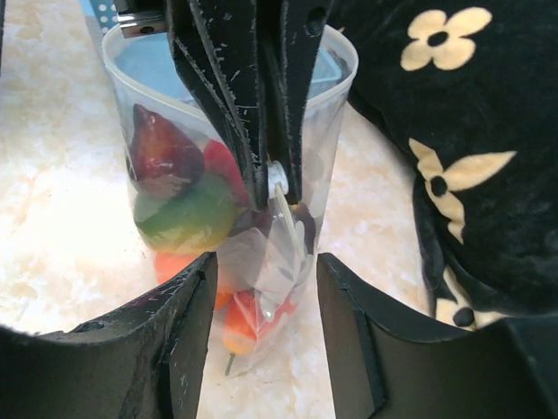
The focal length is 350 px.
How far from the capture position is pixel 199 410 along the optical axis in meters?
0.311

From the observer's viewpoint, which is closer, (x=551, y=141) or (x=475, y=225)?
(x=551, y=141)

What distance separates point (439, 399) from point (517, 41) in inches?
18.93

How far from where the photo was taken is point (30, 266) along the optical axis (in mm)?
327

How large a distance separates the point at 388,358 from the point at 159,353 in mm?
46

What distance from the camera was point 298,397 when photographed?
1.124ft

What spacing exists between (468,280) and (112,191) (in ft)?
1.435

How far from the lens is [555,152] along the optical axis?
364mm

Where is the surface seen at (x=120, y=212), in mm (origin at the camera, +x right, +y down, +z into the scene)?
(-172, 3, 381)

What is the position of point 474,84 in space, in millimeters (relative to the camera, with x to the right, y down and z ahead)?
(234, -150, 419)

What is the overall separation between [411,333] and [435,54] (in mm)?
480

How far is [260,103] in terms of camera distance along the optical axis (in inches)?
4.94

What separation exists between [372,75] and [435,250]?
0.273 m

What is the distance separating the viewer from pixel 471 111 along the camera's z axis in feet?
1.381

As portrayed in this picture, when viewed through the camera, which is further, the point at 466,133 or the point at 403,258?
the point at 403,258

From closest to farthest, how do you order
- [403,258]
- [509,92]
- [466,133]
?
[509,92] → [466,133] → [403,258]

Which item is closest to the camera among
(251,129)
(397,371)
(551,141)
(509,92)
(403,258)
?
(397,371)

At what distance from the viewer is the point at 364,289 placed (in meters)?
0.103

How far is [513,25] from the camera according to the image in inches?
16.02

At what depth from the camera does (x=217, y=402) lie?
31.9 cm

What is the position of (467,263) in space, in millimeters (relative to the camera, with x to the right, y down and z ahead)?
(235, 68, 437)

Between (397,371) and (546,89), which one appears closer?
(397,371)

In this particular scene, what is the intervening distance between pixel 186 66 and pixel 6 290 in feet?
0.974
